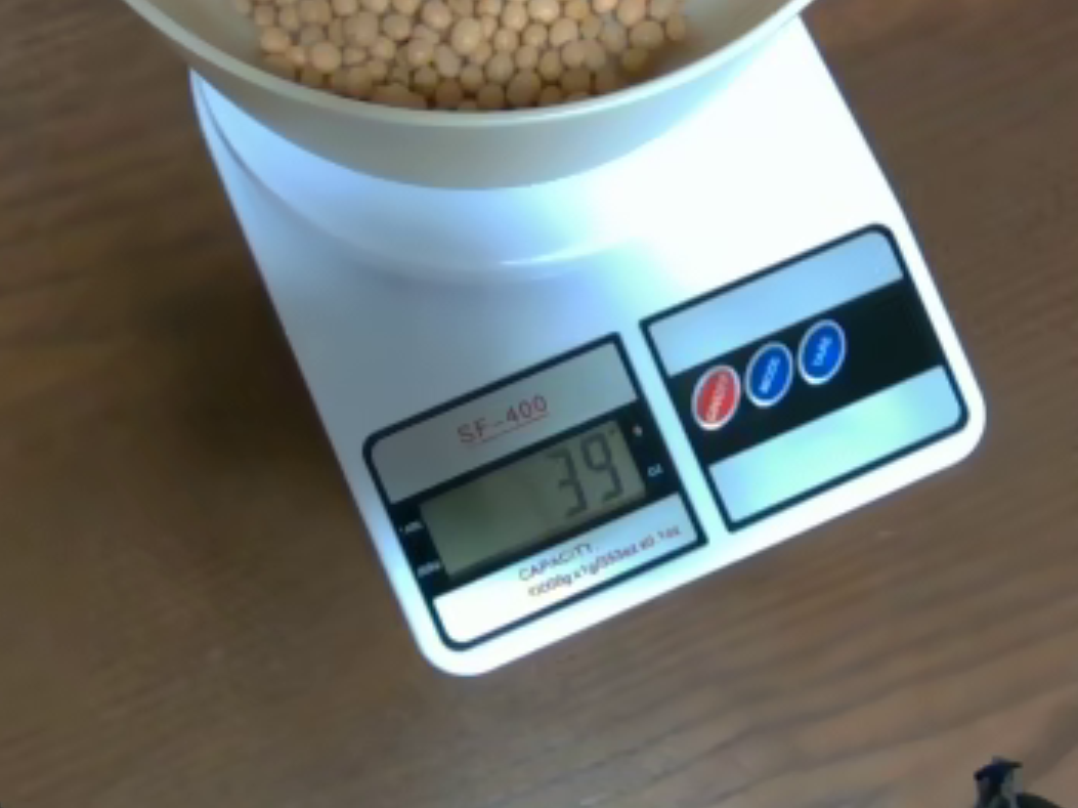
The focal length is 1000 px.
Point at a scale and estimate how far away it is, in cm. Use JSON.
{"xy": [333, 235], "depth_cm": 23.6}
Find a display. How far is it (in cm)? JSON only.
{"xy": [542, 496], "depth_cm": 24.0}
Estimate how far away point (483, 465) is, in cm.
24.0
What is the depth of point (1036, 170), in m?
0.275
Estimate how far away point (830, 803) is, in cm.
24.9
